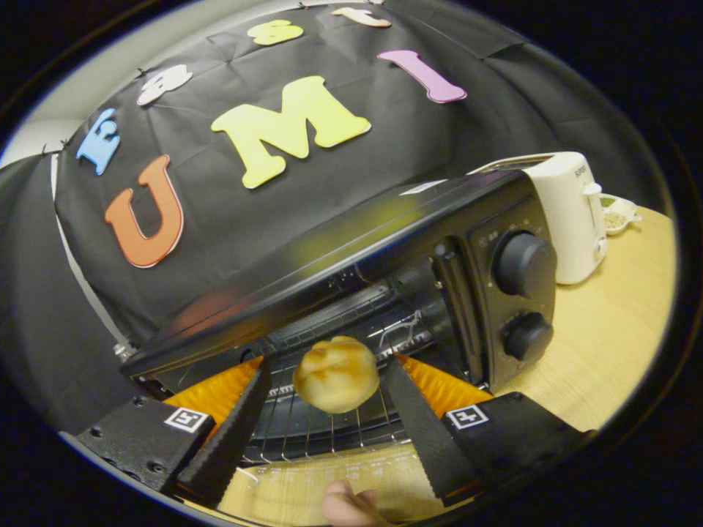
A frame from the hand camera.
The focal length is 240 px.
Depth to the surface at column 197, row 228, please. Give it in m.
0.470m
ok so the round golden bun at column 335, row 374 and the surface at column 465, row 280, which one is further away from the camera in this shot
the round golden bun at column 335, row 374
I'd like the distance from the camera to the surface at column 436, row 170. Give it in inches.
20.3in
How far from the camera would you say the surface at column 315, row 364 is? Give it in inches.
5.5in
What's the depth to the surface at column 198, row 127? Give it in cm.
43.7cm
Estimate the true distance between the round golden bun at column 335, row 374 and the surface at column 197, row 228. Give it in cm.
52.4cm
